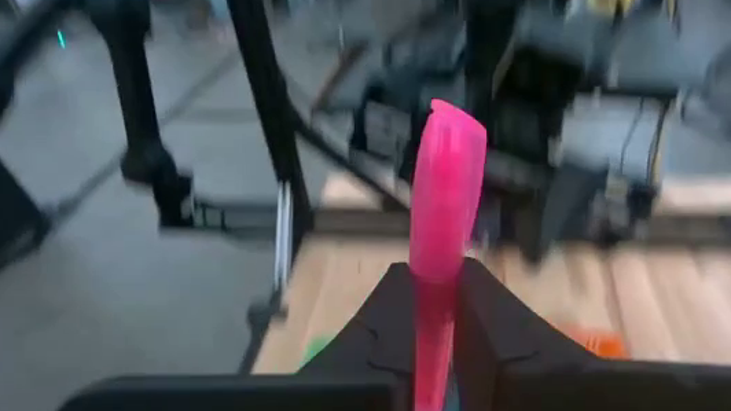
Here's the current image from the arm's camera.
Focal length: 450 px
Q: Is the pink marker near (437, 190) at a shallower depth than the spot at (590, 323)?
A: Yes
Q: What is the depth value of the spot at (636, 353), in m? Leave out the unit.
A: 0.542
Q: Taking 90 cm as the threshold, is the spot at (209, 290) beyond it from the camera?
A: Yes
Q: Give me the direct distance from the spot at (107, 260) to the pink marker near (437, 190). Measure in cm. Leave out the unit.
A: 227.2
